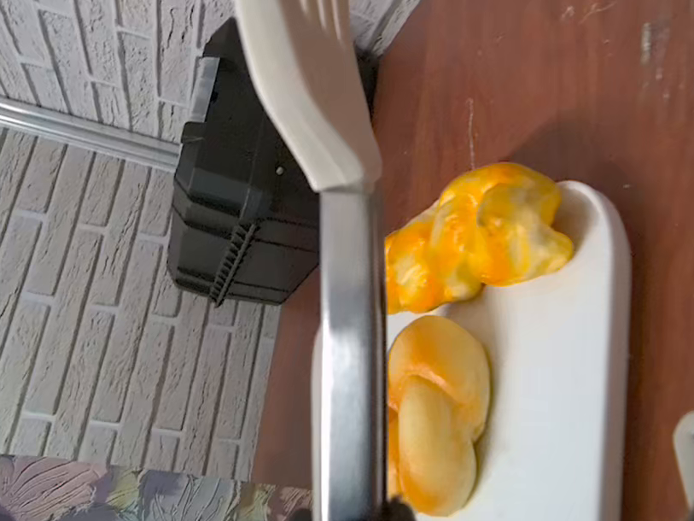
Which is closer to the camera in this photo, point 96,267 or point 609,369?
point 609,369

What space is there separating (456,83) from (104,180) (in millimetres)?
706

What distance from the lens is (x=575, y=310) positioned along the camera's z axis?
21.0 centimetres

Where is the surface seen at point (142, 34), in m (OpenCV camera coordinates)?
(-0.233, -0.242, 0.644)

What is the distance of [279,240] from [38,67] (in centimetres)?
43.9

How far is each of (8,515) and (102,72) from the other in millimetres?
510

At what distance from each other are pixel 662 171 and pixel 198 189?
16.57 inches

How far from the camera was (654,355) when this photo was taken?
180mm

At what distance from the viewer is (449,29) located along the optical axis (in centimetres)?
41.6

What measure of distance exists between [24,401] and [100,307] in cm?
15.5

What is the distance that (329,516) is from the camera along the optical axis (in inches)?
2.88

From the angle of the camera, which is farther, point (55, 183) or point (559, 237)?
point (55, 183)

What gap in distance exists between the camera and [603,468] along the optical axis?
183 millimetres

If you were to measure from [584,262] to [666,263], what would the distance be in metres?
0.030

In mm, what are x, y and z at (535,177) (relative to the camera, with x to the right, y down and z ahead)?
(73, -31, 220)

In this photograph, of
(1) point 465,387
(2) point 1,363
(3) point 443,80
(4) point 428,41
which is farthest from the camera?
(2) point 1,363

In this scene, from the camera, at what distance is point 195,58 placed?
0.674m

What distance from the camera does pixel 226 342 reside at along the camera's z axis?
3.085 ft

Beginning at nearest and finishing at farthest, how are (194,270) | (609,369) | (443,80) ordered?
1. (609,369)
2. (443,80)
3. (194,270)

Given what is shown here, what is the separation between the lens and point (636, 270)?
0.194 m

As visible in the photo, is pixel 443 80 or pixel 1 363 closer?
pixel 443 80

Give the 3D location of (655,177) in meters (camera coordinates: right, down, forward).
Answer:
(0.104, -0.027, 0.191)

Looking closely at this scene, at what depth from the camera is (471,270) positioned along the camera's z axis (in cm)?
24.5
